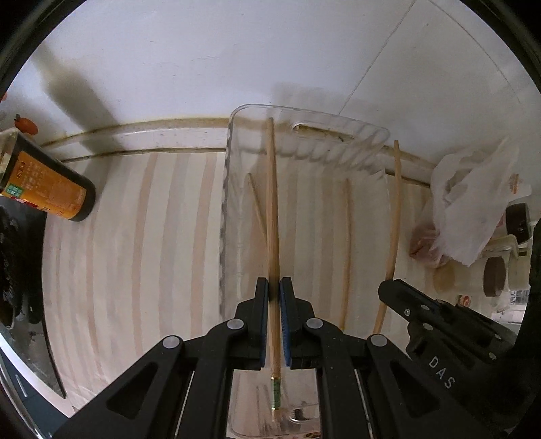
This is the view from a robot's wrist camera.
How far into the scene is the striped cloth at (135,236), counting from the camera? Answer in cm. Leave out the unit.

21.8

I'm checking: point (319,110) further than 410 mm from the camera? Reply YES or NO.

NO

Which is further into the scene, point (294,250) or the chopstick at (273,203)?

point (294,250)

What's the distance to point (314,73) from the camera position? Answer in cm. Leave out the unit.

13.8

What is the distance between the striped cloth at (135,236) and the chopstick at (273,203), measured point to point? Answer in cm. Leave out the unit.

18.8

